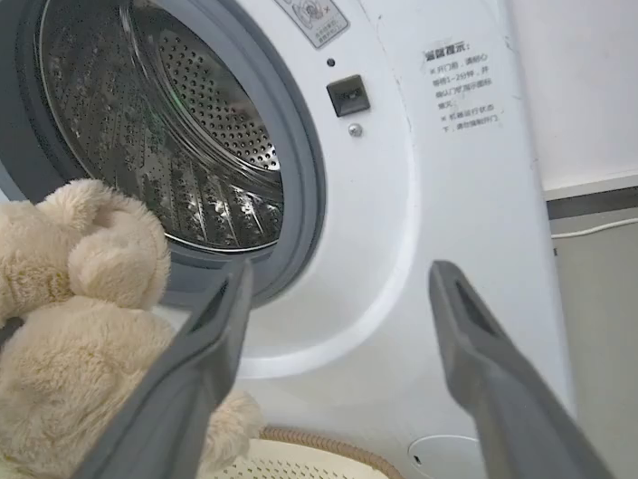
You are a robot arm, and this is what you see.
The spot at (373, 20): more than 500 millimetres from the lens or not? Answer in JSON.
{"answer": false}
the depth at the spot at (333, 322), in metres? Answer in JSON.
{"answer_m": 0.400}
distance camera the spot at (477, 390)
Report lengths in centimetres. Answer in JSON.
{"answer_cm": 8.0}
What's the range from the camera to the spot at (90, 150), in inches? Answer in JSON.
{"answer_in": 19.0}
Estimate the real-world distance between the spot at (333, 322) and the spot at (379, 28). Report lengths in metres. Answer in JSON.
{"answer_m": 0.252}
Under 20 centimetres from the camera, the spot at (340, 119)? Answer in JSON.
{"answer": false}
